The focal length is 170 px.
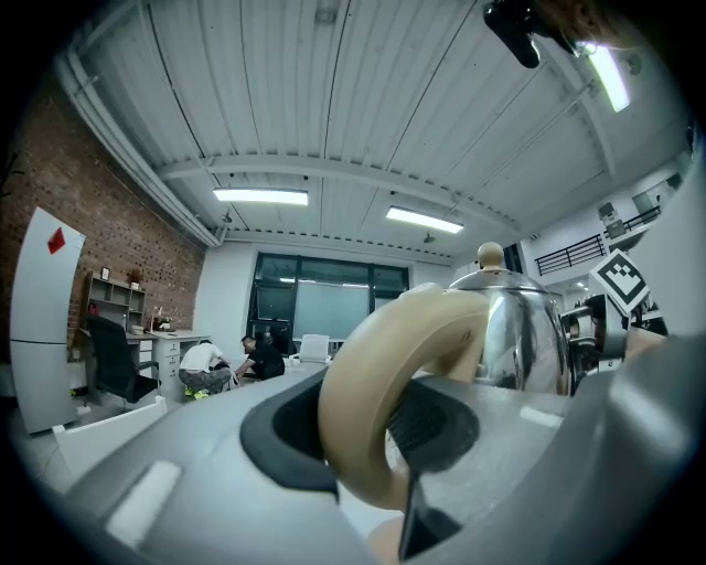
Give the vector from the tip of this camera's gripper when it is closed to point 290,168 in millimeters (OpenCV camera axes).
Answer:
(-679, -1273, 1367)

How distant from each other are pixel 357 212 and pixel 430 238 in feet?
4.088

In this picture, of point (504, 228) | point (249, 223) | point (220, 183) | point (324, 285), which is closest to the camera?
point (220, 183)

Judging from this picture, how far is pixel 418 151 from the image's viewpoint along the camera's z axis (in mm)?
1409

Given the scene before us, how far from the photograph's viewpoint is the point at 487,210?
203.0 centimetres

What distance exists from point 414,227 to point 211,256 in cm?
410.3

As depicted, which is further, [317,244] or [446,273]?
[446,273]

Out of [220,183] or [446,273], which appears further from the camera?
[446,273]

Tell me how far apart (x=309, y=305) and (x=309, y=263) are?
0.942 meters

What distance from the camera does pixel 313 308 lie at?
342.3 cm

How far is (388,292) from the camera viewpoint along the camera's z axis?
3.946 m

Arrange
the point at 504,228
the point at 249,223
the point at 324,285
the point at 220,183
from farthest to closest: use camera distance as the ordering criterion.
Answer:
the point at 324,285 > the point at 249,223 > the point at 504,228 > the point at 220,183

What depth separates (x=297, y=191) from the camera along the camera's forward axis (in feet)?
5.399

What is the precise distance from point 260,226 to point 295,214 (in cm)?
90.7

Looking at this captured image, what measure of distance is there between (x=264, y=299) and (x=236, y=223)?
1636mm

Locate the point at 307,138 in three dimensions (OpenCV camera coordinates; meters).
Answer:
(-0.473, -1.459, 1.315)

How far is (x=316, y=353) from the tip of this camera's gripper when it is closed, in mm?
2587

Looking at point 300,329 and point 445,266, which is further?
point 445,266

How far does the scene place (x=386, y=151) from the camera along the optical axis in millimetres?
1456

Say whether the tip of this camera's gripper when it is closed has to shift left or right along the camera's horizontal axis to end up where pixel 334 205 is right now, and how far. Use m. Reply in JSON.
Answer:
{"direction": "left", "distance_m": 0.312}

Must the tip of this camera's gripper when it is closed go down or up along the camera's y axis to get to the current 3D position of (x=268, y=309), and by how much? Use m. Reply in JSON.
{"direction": "down", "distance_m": 0.469}

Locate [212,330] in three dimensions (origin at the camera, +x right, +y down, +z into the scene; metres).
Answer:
(-2.689, 0.876, 2.525)

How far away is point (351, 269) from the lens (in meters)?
3.849

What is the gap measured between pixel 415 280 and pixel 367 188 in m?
2.419

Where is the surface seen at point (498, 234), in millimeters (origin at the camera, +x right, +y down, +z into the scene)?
(2833, -986, 2620)

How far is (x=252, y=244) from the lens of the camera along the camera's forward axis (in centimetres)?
309.6

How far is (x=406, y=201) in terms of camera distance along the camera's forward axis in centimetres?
221.7
